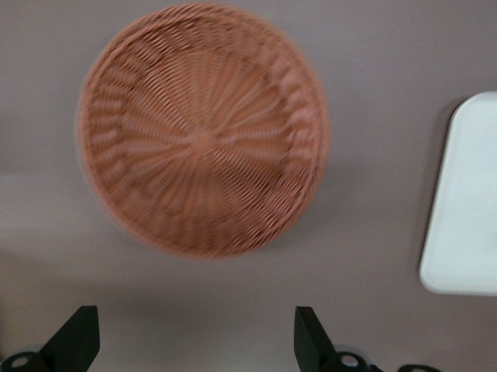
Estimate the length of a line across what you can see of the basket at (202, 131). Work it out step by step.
Physical size ≈ 28.6 cm
Edge pixels: (79, 131), (328, 131)
Apparent size = 328 − 79 = 249 px
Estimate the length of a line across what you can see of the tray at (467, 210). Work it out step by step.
Physical size ≈ 26.0 cm
Edge pixels: (457, 106), (457, 294)
Apparent size = 294 − 106 = 188 px
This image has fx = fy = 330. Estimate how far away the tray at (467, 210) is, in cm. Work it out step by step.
Depth = focal length × physical size / apparent size = 330 × 26.0 / 188 = 45.6 cm
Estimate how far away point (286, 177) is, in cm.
42.1
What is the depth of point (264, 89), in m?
0.405
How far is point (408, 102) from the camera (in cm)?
40.8
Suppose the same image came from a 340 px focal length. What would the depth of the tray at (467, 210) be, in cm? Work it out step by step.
Depth = focal length × physical size / apparent size = 340 × 26.0 / 188 = 47.0 cm
